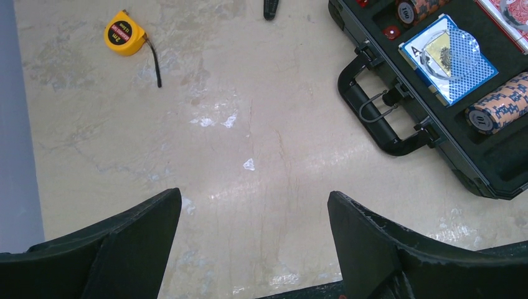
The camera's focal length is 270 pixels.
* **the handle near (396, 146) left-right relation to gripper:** Right.
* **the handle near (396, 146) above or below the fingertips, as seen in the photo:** Above.
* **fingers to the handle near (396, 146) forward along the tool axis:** 15.2 cm.
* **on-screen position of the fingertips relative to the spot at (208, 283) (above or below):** Above.
